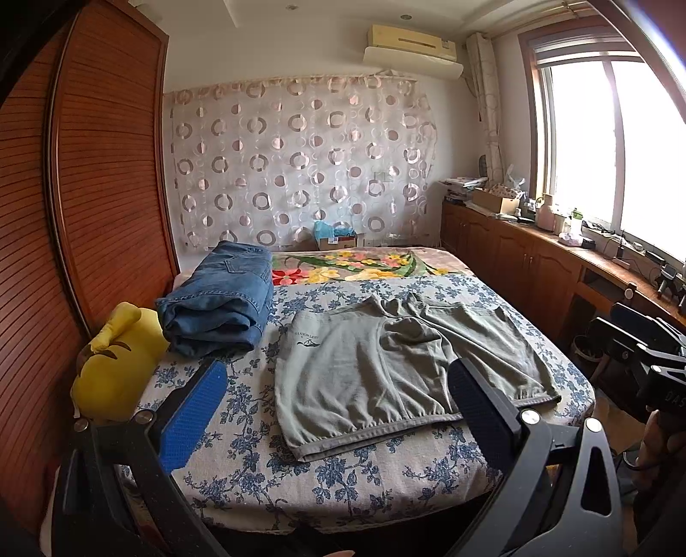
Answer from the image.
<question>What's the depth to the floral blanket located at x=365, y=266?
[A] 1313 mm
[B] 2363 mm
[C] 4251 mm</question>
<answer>A</answer>
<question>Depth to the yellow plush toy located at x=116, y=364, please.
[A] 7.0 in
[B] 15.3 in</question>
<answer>B</answer>
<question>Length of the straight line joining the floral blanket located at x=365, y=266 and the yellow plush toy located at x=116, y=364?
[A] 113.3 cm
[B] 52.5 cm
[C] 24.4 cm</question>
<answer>A</answer>
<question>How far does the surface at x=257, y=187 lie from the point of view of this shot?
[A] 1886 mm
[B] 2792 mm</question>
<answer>A</answer>
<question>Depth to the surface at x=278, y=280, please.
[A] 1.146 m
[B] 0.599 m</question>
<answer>A</answer>
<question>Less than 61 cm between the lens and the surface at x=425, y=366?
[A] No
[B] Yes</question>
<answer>B</answer>
